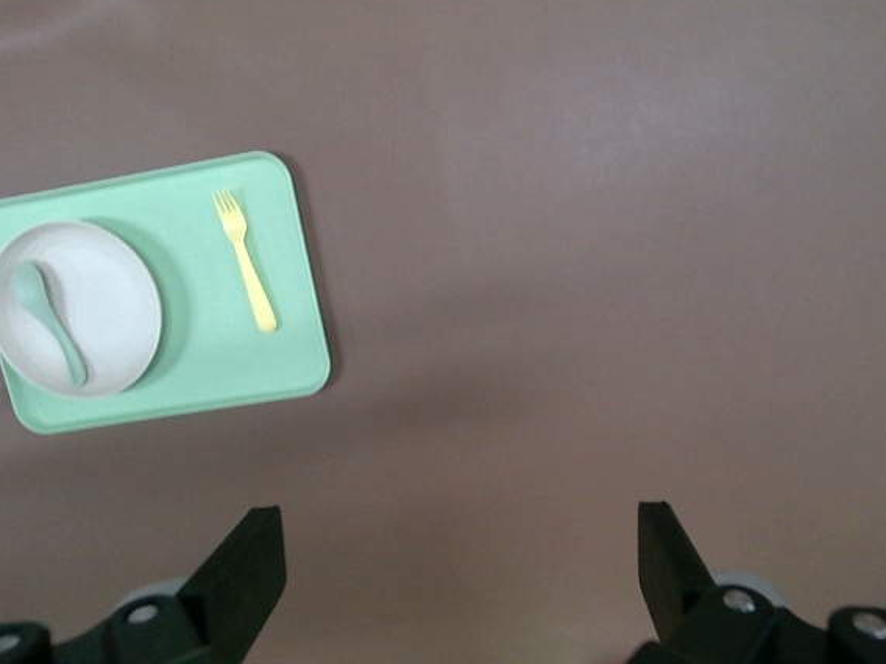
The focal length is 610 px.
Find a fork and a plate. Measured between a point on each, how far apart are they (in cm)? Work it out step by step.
Fork: pixel (233, 218), depth ≈ 64.4 cm
Plate: pixel (100, 286), depth ≈ 66.3 cm
Offset across the image ≈ 17.2 cm
Depth offset = 66.3 - 64.4 = 1.9 cm
Straight-line distance = √(offset across the image² + depth offset²) = √(17.2² + 1.9²) = 17.3 cm
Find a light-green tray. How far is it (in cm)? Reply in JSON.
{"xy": [214, 360], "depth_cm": 67.1}
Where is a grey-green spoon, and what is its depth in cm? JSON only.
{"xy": [27, 278], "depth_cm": 64.8}
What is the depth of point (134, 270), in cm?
65.6
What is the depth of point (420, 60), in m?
0.608
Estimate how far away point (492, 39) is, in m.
0.600
